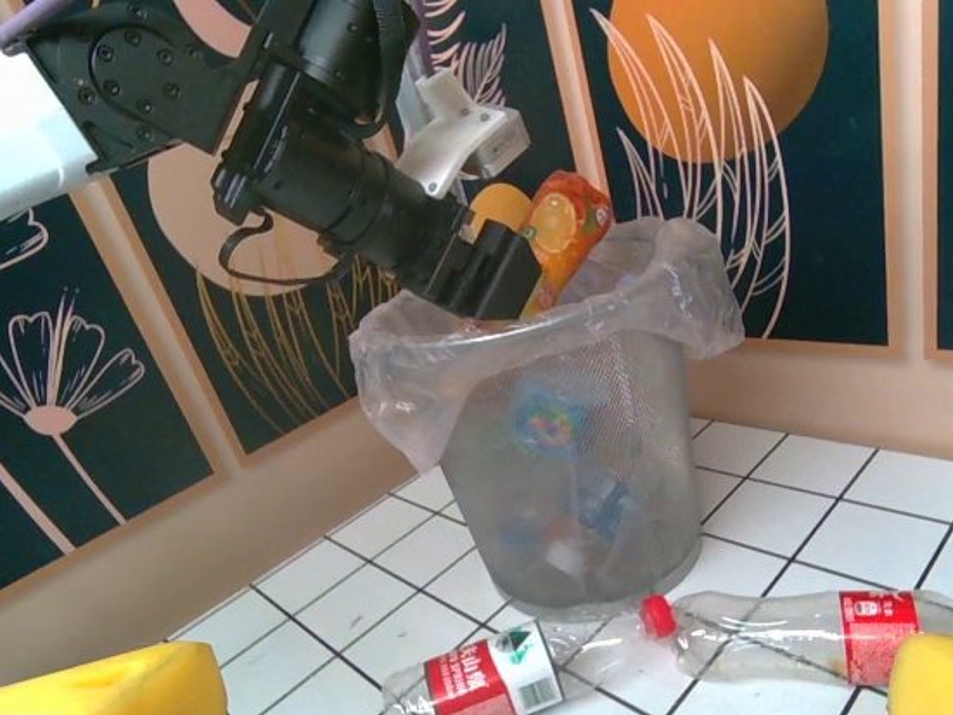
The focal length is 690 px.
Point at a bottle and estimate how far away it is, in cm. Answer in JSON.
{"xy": [829, 636], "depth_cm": 45.4}
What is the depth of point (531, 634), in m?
0.506
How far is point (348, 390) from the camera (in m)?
0.923
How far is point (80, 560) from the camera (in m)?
0.722
